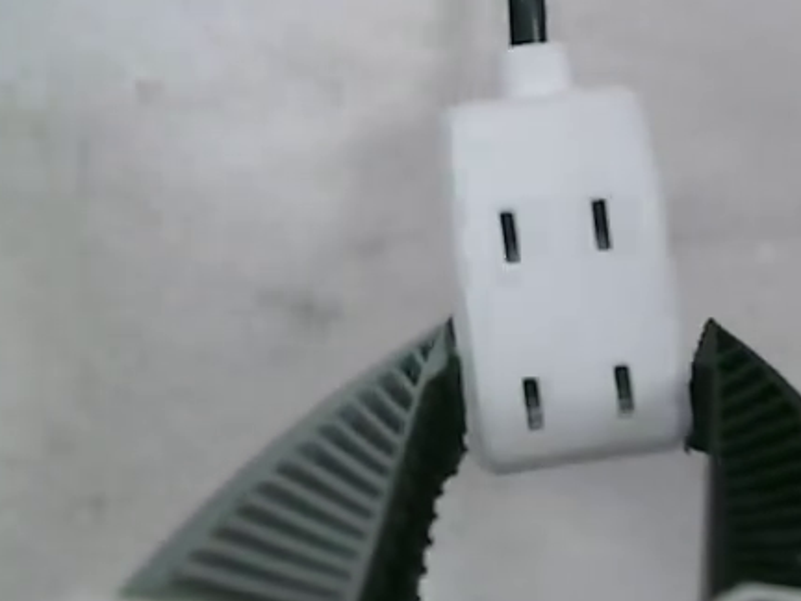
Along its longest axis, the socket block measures 1.9in.
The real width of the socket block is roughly 1.1in.
